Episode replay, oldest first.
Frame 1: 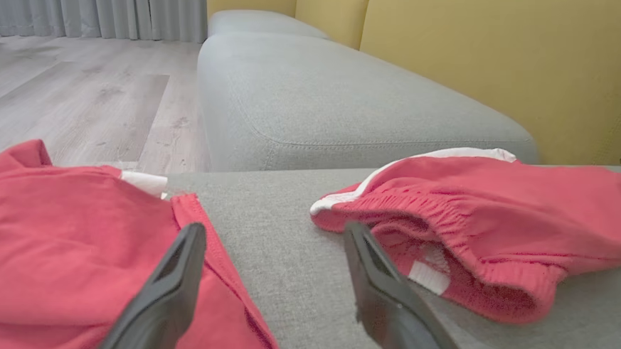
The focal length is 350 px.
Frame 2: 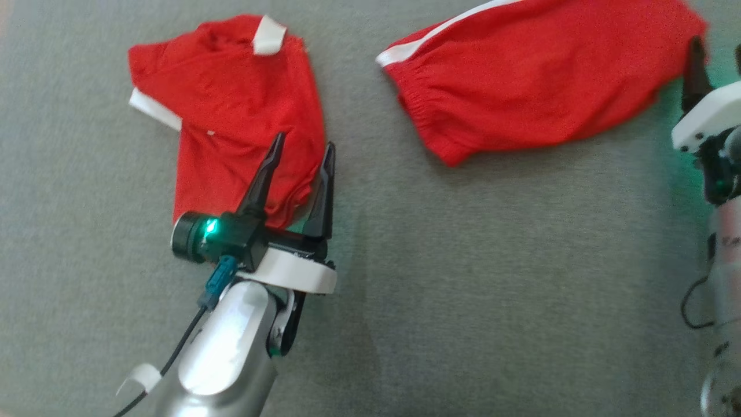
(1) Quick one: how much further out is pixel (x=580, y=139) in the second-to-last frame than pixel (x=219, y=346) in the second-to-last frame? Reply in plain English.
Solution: Approximately 564 millimeters.
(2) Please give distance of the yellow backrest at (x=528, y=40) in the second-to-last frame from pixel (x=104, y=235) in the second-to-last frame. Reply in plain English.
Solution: ~879 millimeters
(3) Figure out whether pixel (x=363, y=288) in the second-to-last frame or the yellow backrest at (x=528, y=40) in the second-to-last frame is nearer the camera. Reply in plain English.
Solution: Pixel (x=363, y=288) in the second-to-last frame, it seems.
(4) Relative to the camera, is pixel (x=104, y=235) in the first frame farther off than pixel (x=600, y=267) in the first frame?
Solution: no
